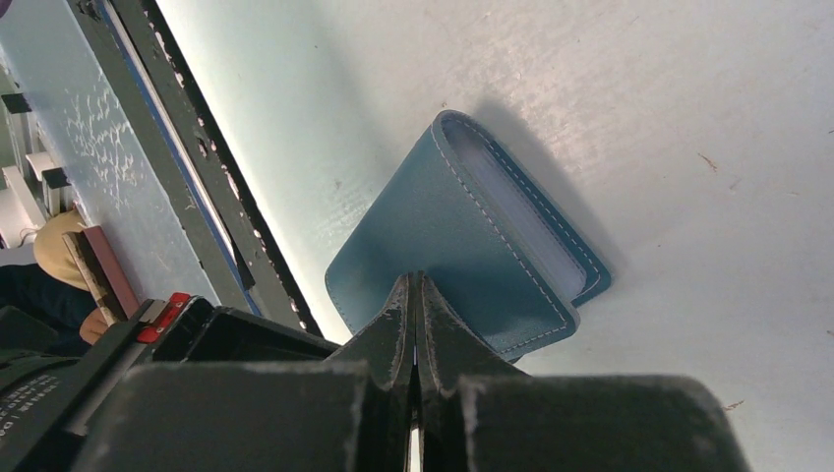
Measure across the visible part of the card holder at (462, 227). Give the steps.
Real size ≈ 7.9 cm
Opposite edges: (376, 199), (566, 337)
Size in pixels = √((566 - 376)² + (337 - 199)²) = 235 px
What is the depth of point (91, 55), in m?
0.358
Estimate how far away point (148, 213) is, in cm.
41.3
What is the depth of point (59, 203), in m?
0.674
